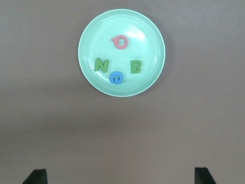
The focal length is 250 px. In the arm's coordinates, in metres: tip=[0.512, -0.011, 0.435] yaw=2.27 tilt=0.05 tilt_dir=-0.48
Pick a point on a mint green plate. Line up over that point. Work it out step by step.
Mint green plate: pixel (149, 42)
Spot straight below the gripper: (140, 82)
Gap right in the image ~ 0.023 m
Gap up in the image ~ 0.091 m
Image right, in the arm's axes = (cos(yaw), sin(yaw)) = (cos(2.27), sin(2.27)) = (-0.644, 0.765)
Image up, in the arm's axes = (-sin(yaw), cos(yaw)) = (-0.765, -0.644)
Move = gap right * image right + gap up * image up = 0.023 * (-0.644, 0.765) + 0.091 * (-0.765, -0.644) = (-0.084, -0.041) m
Target = tip + move = (0.512, -0.011) + (-0.084, -0.041) = (0.428, -0.052) m
Distance to move = sqrt((-0.084)**2 + (-0.041)**2) = 0.093 m
Already lined up (within 0.02 m)? 0.093 >= 0.02, so no
